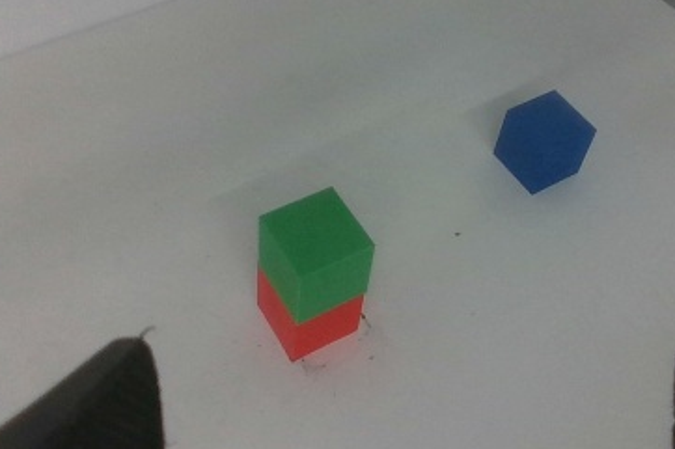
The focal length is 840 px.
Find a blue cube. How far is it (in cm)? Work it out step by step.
Position in the image: (545, 138)
Edges: (511, 109), (574, 172)
Size in the image = sqrt((574 - 511)^2 + (172 - 109)^2) = 89 px
True size: about 7.0 cm
Distance = focal length * true size / size in the image = 840 * 7.0 / 89 = 66.1 cm
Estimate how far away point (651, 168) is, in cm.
67.0
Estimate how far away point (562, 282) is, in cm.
59.6
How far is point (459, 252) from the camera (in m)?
0.61
